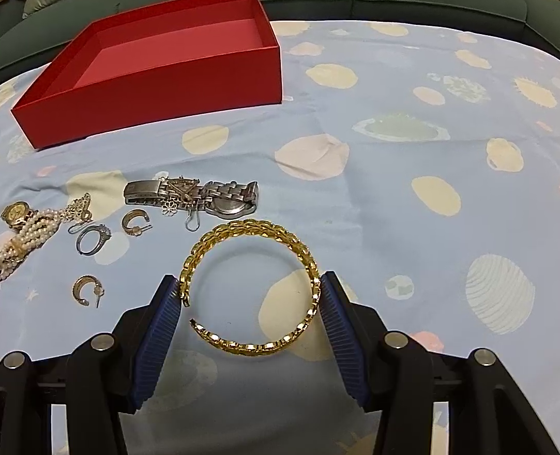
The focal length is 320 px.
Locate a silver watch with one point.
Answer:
(216, 195)

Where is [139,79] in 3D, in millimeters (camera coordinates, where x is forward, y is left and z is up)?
(196, 101, 106)

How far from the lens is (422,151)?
199mm

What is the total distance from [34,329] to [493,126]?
35.6cm

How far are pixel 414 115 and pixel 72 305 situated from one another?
0.881ft

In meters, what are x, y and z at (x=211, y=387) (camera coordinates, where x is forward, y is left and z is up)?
(0.122, 0.027, -0.069)

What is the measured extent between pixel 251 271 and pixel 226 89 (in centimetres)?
14.2

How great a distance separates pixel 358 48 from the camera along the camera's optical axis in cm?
29.7

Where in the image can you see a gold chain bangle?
[301,249]

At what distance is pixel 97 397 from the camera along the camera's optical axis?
5.5 cm

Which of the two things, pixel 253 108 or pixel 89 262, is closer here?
pixel 89 262

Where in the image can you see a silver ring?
[93, 239]

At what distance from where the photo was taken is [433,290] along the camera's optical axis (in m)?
0.143

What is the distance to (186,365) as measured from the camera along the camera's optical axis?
0.128m

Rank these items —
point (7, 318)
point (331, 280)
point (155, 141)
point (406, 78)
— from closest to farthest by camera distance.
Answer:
point (331, 280) < point (7, 318) < point (155, 141) < point (406, 78)

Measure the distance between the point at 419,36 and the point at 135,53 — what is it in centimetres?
36.6

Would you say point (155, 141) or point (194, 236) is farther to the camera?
point (155, 141)

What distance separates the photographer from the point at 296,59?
0.932ft

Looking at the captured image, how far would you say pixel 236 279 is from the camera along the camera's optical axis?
154 mm

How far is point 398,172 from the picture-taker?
0.617 feet
